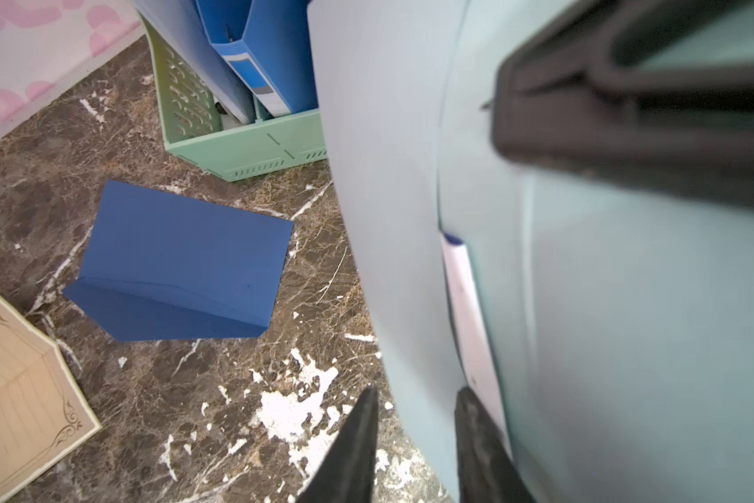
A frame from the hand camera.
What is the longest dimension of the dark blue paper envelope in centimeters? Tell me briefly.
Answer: Around 21.9 centimeters, longest side.
